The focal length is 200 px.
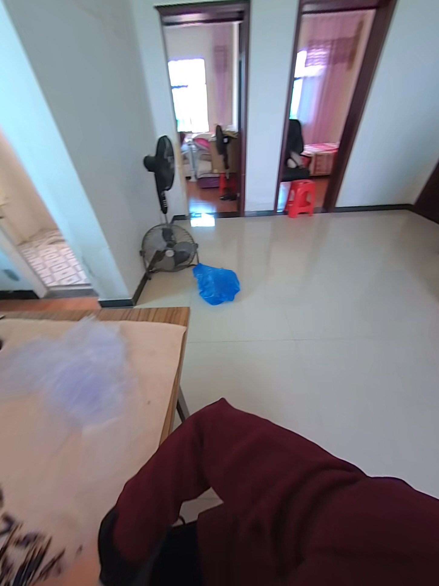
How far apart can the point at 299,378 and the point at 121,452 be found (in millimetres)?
1542

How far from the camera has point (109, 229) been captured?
4.698ft

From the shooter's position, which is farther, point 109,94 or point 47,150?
point 109,94

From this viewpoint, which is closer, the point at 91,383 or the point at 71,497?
the point at 71,497

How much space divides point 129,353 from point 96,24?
1.867m

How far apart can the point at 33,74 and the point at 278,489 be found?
1626 millimetres

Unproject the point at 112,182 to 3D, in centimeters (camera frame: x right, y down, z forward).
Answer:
(-75.5, -77.9, 142.8)

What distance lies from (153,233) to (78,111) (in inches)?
34.06

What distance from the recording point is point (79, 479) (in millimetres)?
346

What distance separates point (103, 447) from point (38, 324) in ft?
1.496

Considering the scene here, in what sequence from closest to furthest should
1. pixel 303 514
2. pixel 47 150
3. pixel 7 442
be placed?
1. pixel 303 514
2. pixel 7 442
3. pixel 47 150

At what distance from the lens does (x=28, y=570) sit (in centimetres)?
27.4

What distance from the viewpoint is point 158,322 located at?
0.608m

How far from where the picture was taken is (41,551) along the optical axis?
0.288m

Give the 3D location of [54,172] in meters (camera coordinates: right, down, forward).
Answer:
(-0.920, -0.674, 1.131)

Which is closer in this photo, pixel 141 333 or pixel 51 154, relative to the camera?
pixel 141 333

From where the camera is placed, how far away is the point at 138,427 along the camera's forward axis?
402 millimetres

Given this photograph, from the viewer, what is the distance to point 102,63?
4.017 ft

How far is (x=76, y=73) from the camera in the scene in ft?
3.584

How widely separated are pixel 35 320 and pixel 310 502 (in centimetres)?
80.6

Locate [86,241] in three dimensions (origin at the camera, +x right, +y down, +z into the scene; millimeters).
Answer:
(-905, -354, 1380)

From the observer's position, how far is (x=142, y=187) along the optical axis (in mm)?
1755

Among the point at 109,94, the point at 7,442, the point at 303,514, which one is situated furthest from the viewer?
the point at 109,94
